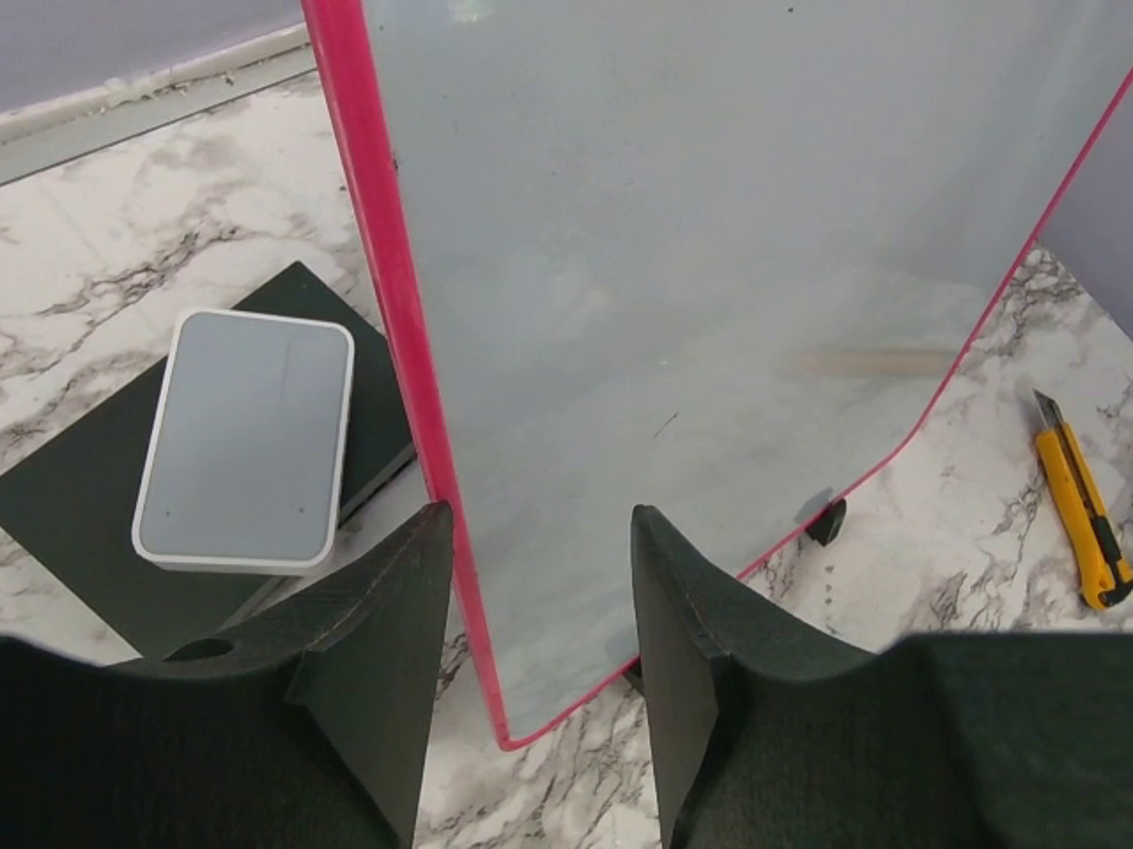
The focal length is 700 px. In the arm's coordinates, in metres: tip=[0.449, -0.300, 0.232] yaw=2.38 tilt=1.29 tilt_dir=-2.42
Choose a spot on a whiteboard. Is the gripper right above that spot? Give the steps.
Whiteboard: at (714, 234)
Going straight down, the gripper lands at: (509, 555)
Offset right in the picture: about 0.030 m
Offset up in the picture: about 0.058 m
Picture right, in the arm's axes = (cos(yaw), sin(yaw)) = (cos(2.38), sin(2.38)) = (-0.724, 0.690)
Picture up, in the arm's axes = (-sin(yaw), cos(yaw)) = (-0.690, -0.724)
Move = offset right * picture right + offset up * picture up = 0.030 * (-0.724, 0.690) + 0.058 * (-0.690, -0.724) = (-0.062, -0.021) m
Goal = tip + move = (0.449, -0.300) + (-0.062, -0.021) = (0.387, -0.321) m
Length of the move = sqrt((-0.062)^2 + (-0.021)^2) = 0.065 m
Lined up (within 0.02 m)? 0.065 >= 0.02, so no
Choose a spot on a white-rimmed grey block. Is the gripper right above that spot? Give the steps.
White-rimmed grey block: at (241, 476)
Going straight down, the gripper lands at: (509, 555)
Offset right in the picture: about -0.084 m
Offset up in the picture: about 0.047 m
Picture right, in the arm's axes = (cos(yaw), sin(yaw)) = (cos(2.38), sin(2.38)) = (-0.724, 0.690)
Picture up, in the arm's axes = (-sin(yaw), cos(yaw)) = (-0.690, -0.724)
Move = offset right * picture right + offset up * picture up = -0.084 * (-0.724, 0.690) + 0.047 * (-0.690, -0.724) = (0.028, -0.092) m
Goal = tip + move = (0.449, -0.300) + (0.028, -0.092) = (0.477, -0.392) m
Length of the move = sqrt(0.028^2 + (-0.092)^2) = 0.096 m
Lined up (within 0.02 m)? 0.096 >= 0.02, so no
